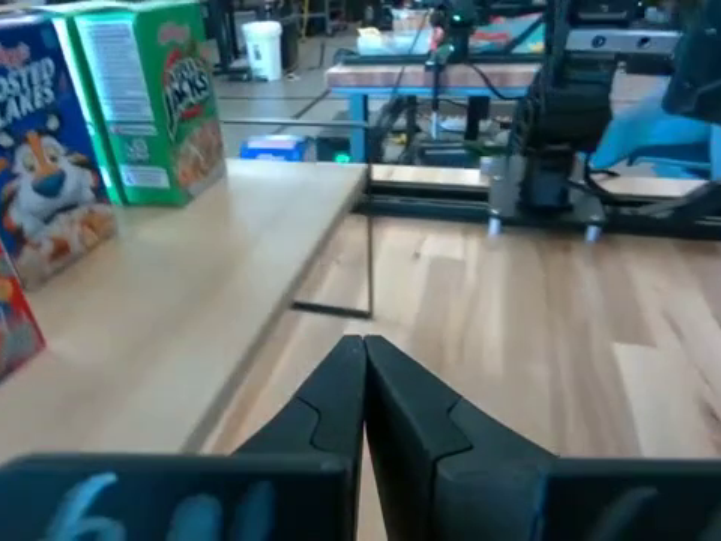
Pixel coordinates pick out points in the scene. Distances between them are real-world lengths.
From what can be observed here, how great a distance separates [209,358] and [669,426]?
321mm

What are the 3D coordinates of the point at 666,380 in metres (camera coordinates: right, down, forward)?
(0.232, 0.084, 0.386)

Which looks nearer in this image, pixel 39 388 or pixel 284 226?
pixel 39 388

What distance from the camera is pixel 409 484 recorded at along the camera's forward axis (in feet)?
0.23

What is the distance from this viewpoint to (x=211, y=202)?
332 millimetres

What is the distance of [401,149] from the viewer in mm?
2763

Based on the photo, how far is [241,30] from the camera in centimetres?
509.6

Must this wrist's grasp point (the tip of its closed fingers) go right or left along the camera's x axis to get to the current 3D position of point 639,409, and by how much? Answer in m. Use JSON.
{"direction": "right", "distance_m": 0.197}

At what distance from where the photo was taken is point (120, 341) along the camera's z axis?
205 millimetres

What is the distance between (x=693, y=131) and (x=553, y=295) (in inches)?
64.02

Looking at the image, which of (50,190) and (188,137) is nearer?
(50,190)

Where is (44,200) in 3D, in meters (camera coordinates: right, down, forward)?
(-0.167, -0.037, 0.243)

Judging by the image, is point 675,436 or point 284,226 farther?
point 675,436

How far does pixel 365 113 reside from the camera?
5.667 feet

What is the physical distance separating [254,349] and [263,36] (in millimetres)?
5385

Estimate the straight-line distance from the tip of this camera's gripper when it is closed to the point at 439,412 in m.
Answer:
0.04

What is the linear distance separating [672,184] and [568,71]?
0.950 feet

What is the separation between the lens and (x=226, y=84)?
16.436ft

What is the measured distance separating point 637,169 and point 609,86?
5.120ft

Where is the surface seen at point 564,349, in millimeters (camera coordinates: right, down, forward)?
(168, 66, 418)

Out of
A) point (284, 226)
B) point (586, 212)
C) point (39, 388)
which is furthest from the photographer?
point (586, 212)

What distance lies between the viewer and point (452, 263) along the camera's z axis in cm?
54.0

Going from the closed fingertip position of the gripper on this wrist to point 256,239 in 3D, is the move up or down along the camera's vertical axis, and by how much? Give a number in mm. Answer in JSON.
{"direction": "up", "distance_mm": 38}

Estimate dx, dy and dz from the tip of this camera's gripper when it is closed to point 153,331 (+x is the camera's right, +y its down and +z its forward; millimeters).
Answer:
(-95, 7, 102)

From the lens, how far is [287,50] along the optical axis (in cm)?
508.2

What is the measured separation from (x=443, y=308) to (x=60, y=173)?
13.24 inches

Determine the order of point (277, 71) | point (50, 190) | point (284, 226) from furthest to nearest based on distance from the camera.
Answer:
point (277, 71)
point (284, 226)
point (50, 190)
